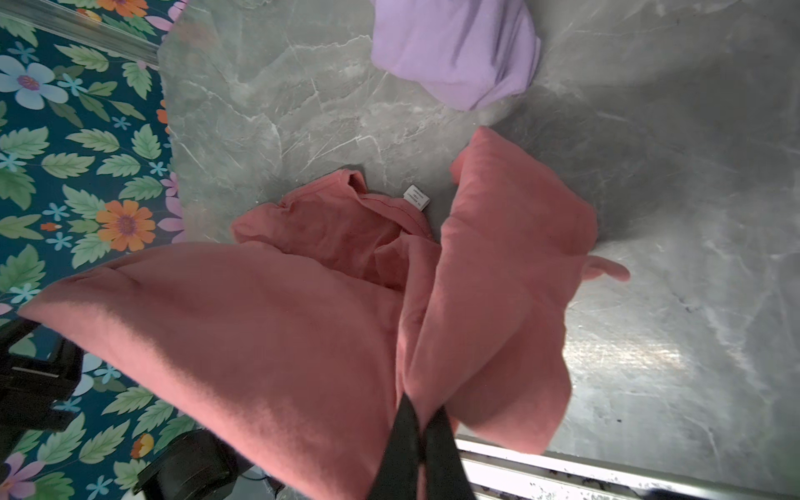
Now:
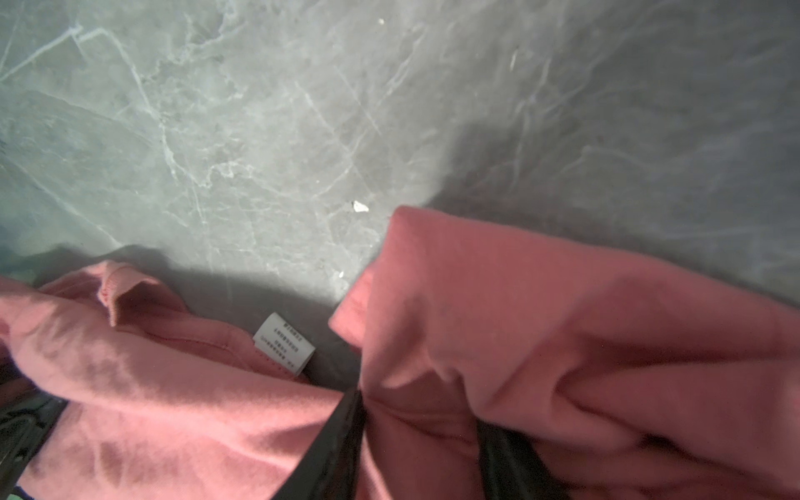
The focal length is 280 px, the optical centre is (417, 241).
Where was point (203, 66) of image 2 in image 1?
[406, 144]
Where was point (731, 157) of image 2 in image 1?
[586, 149]
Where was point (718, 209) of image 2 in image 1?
[586, 165]
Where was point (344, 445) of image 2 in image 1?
on the gripper
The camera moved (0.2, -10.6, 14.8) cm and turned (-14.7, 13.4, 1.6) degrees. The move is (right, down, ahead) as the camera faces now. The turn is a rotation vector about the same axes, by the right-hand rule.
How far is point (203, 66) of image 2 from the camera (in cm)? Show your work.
Match in image 1: (406, 144)
Lens distortion: small, but non-square pixels can throw off triangulation
Depth ≈ 10.6 cm
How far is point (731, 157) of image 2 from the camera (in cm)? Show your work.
Match in image 1: (586, 149)
Lens distortion: small
Corrected for the turn = (586, 149) rotated by (14.7, -13.4, -1.6) degrees = (517, 72)
Disparity in x = 517 - 731 = -214 px
Pixels from centre = 517 - 417 = 100 px
Depth = (focal length * move right - pixels from centre * move ahead) / disparity = (280 * 0.2 - 100 * 14.8) / (-214) = (56 - 1480) / (-214) = -1424 / (-214) = 6.7 cm
